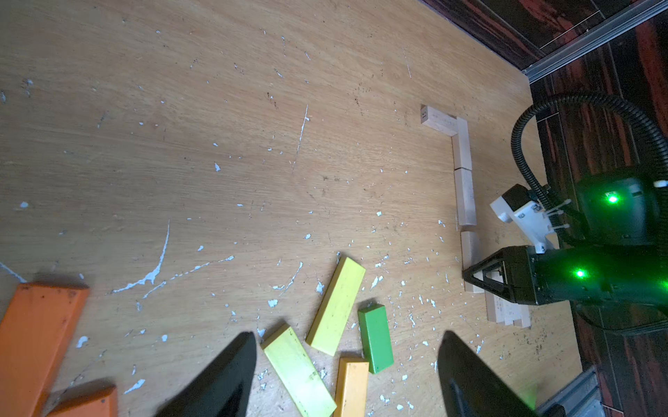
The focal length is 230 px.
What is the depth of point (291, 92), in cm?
27.2
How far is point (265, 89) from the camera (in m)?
0.256
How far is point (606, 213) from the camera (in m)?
0.211
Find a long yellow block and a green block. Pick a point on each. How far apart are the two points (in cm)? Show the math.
Long yellow block: at (328, 326), depth ≈ 23.5 cm
Green block: at (376, 343), depth ≈ 25.8 cm
Gap in the image plane ≈ 5.9 cm
Depth gap = 25.8 - 23.5 = 2.3 cm
Total distance = √(gap in the image plane² + depth gap²) = √(5.9² + 2.3²) = 6.3 cm
